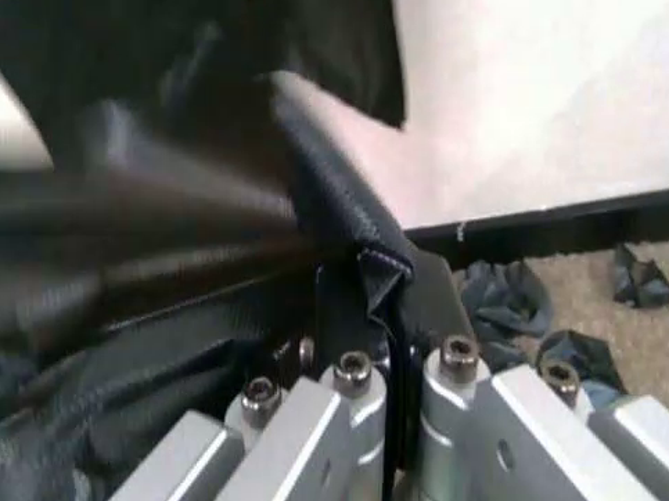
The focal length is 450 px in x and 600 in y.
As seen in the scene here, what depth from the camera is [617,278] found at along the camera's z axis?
428 millimetres

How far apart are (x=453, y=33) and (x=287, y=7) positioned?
0.12 metres

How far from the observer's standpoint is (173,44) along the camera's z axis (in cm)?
31.6

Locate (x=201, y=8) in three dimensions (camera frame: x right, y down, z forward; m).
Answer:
(-0.092, -0.125, 0.307)

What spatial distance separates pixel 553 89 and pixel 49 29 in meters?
0.35

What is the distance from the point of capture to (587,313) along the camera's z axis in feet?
1.40

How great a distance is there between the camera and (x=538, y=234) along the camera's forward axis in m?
0.45

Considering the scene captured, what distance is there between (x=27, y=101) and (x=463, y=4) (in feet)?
1.01

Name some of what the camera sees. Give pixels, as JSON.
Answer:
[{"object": "bag", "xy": [344, 217]}]

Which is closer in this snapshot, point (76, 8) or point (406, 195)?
point (76, 8)

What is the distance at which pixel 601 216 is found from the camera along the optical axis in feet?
1.41

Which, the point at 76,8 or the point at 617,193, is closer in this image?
the point at 76,8

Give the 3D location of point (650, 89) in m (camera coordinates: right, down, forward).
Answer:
(0.234, -0.090, 0.335)

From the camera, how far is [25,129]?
15.39 inches

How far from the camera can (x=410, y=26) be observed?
31.9 cm

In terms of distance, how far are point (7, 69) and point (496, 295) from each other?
43.1 cm

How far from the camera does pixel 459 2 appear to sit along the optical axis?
0.30 metres
